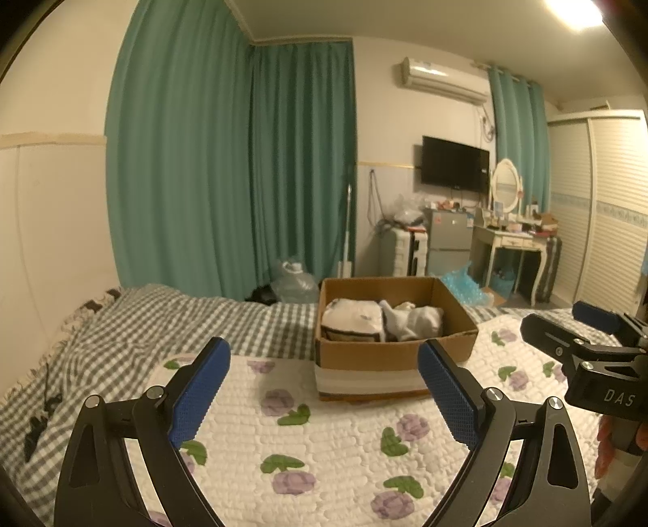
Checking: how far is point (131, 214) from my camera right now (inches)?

Looking through the camera, point (131, 214) is about 27.3 inches away.

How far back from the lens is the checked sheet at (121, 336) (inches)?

The distance between the lens and the checked sheet at (121, 336) is 13.8 inches.

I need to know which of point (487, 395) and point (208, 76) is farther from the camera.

Depth comparison of point (487, 395) and point (208, 76): the farther is point (208, 76).

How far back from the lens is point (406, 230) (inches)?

Point (406, 230) sits 68.1 inches from the camera.

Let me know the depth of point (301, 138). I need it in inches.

The depth at point (301, 138) is 76.3 inches.

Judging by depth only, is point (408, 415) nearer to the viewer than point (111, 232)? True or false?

true

